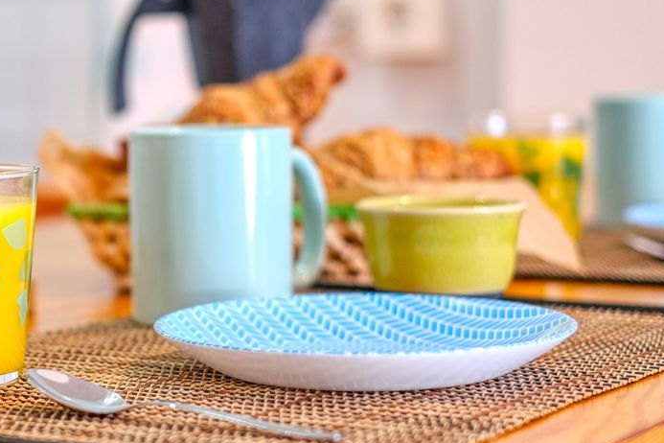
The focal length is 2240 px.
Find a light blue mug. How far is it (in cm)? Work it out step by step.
Position in the image: (218, 215)
Opposite edges: (134, 243), (321, 182)
Size in the image = sqrt((321 - 134)^2 + (243 - 182)^2) = 197 px
Physical size: about 9.7 cm
Distance from the camera = focal length * physical size / size in the image = 2240 * 9.7 / 197 = 110.3 cm
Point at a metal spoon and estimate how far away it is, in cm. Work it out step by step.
Position in the image: (117, 404)
Opposite edges: (27, 379), (343, 438)
Size in the image = sqrt((343 - 27)^2 + (438 - 379)^2) = 321 px
Physical size: about 12.8 cm
Distance from the camera = focal length * physical size / size in the image = 2240 * 12.8 / 321 = 89.3 cm
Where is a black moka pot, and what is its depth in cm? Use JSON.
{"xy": [231, 24], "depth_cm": 156.3}
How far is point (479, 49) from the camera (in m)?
2.182
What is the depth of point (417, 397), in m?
0.905
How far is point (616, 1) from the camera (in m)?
2.064
